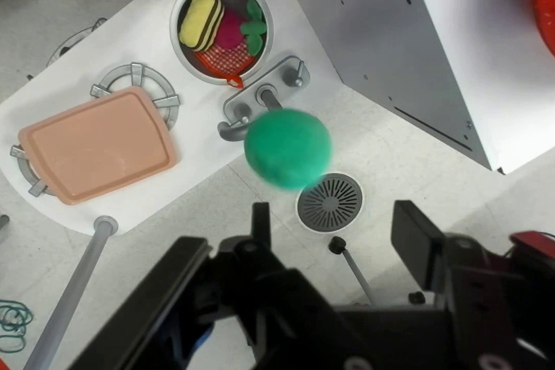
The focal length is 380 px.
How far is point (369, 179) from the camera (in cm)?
121.4
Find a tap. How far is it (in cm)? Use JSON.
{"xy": [270, 96], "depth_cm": 60.4}
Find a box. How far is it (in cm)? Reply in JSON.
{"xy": [392, 71], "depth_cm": 39.2}
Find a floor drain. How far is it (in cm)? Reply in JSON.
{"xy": [329, 204], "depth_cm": 123.7}
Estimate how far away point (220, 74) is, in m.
0.626
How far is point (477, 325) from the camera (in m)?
0.083
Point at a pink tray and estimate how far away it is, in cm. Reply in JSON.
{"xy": [97, 146], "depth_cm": 62.4}
